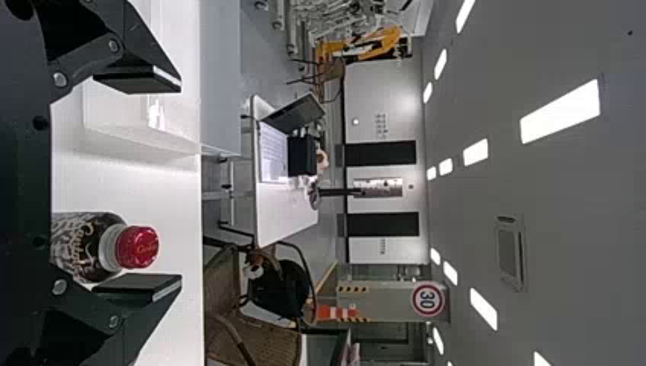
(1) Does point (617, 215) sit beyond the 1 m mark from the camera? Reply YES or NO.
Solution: YES
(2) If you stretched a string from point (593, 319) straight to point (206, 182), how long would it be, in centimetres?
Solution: They're about 292.3 cm apart.
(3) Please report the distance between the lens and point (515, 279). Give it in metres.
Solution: Roughly 3.531 m.
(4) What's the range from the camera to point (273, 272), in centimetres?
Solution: Maybe 173.2 cm.
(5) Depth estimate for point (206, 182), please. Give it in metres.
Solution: Looks like 2.213 m.
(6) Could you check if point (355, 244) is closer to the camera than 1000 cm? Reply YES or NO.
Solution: YES
